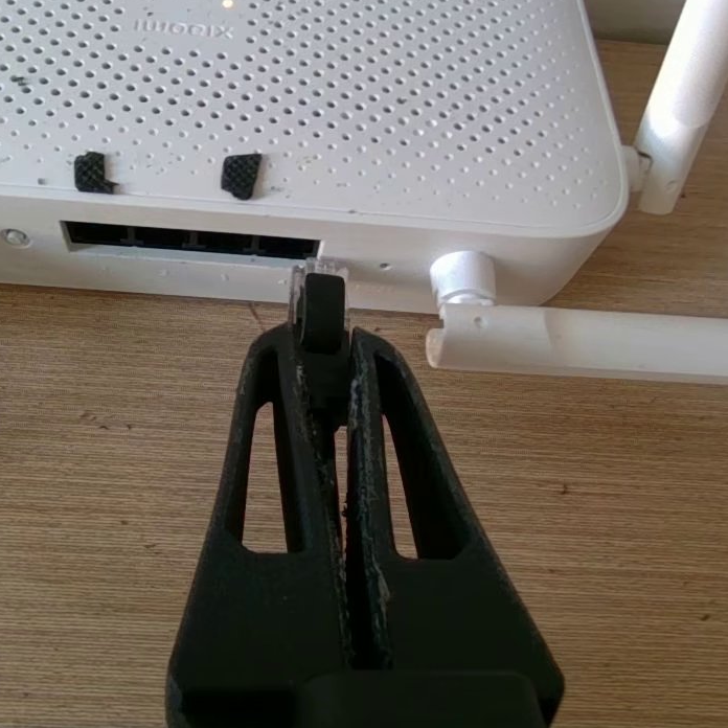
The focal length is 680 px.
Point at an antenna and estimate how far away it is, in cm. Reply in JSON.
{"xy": [715, 44], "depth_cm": 16.5}
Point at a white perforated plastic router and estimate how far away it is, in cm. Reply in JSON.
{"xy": [413, 101], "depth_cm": 17.4}
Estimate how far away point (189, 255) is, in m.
0.176
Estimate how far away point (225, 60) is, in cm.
17.9
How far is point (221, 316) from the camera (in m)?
0.191
